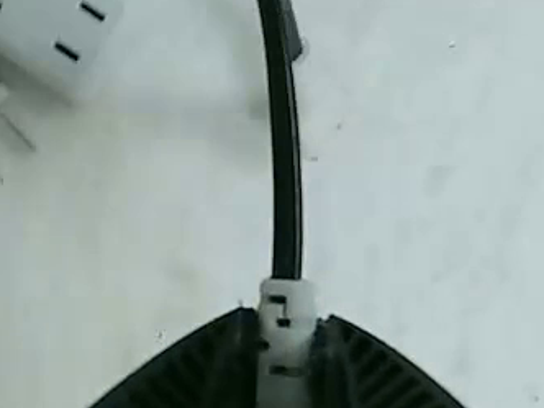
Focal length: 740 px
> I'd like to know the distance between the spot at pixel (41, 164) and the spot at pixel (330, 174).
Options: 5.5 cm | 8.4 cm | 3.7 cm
8.4 cm
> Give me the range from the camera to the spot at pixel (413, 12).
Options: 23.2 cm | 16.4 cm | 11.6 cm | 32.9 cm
23.2 cm
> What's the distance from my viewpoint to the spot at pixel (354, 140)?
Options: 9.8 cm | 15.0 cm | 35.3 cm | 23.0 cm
23.0 cm
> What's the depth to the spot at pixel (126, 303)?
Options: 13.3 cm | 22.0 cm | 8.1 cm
22.0 cm
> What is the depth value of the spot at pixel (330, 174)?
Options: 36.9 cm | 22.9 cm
22.9 cm
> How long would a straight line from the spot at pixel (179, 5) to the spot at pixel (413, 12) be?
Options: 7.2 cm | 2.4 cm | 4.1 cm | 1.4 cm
7.2 cm
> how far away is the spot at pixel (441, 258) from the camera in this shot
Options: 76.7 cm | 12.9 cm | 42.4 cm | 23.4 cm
23.4 cm
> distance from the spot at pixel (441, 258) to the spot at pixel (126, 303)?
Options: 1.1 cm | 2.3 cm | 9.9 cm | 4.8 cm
9.9 cm
